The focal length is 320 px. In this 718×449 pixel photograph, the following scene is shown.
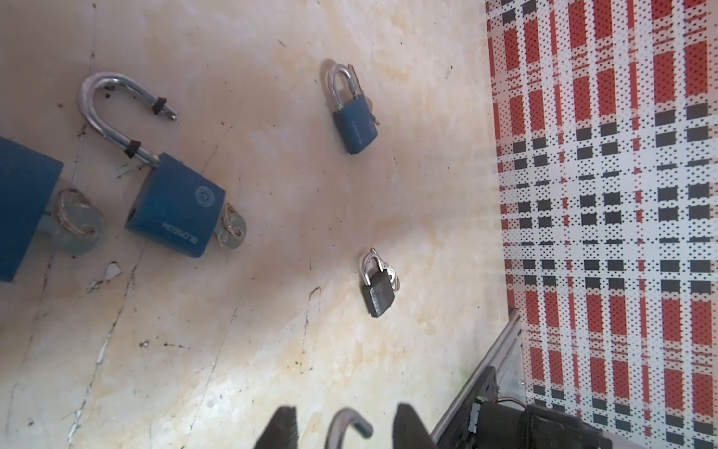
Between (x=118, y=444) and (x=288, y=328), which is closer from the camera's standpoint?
(x=118, y=444)

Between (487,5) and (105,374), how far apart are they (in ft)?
2.566

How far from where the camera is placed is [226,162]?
7.37 inches

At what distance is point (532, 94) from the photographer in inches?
24.99

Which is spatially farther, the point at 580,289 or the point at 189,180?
the point at 580,289

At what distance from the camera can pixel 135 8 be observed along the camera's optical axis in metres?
0.155

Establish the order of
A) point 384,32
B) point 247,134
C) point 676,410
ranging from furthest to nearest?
point 676,410 > point 384,32 > point 247,134

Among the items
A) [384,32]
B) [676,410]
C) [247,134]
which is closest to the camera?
[247,134]

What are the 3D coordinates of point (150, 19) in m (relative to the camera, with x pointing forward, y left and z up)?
(0.160, 0.103, 0.094)

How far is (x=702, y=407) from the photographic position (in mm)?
547

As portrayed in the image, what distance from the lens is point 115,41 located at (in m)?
0.147

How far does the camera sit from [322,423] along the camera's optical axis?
0.770ft

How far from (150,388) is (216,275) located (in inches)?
2.32

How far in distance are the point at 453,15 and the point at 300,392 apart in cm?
49.3

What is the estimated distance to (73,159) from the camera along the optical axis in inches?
5.19

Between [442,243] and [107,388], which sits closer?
[107,388]

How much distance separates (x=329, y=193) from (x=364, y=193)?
4.5cm

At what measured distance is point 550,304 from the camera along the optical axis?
659 mm

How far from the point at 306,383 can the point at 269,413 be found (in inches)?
1.34

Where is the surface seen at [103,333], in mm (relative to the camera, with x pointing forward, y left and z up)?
(135, 112, -45)

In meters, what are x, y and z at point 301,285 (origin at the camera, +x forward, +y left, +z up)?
(0.226, 0.041, -0.041)

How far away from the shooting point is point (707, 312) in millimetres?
531

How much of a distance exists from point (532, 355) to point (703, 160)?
42.0 cm
